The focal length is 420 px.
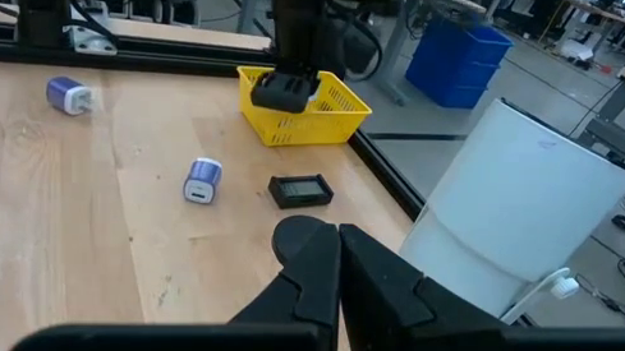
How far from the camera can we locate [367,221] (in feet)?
1.50

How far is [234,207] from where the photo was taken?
0.41 metres

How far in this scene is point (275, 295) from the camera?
0.220ft

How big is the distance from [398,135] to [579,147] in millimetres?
2291

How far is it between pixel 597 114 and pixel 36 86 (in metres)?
2.55

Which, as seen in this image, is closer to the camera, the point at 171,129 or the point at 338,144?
the point at 171,129

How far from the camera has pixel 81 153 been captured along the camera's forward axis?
1.305 feet

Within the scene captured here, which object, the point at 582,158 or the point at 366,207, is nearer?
the point at 582,158

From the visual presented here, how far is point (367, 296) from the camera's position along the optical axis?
7.6 centimetres

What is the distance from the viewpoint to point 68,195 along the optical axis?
0.35 meters

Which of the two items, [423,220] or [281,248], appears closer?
[281,248]

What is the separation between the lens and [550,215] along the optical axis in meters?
0.27

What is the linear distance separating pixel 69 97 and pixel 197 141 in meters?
0.14

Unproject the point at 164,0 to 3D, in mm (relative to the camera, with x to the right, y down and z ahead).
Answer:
(-712, -840, 1942)

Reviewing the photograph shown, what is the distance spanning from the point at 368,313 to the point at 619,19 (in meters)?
5.75

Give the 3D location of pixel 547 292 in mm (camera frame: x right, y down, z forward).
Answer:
(161, 81, 292)

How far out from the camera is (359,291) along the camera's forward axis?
0.08 m
